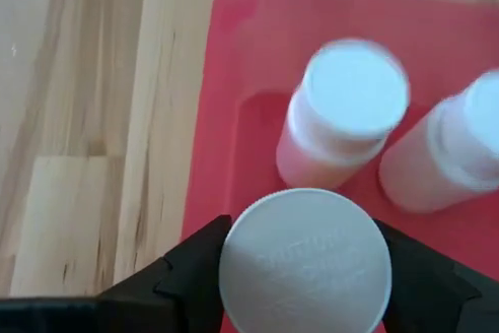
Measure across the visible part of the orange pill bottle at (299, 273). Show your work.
Real span ≈ 4.2 cm
Edges: (219, 273), (390, 273)
Span in pixels = 390 - 219 = 171 px
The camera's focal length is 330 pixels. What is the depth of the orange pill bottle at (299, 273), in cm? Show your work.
Distance from the camera = focal length * real span / span in pixels = 330 * 4.2 / 171 = 8.1 cm
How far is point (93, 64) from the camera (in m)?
0.19
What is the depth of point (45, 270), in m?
0.15
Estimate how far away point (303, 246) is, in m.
0.08
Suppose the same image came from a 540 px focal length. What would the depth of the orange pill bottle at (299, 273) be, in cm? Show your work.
Distance from the camera = focal length * real span / span in pixels = 540 * 4.2 / 171 = 13.3 cm
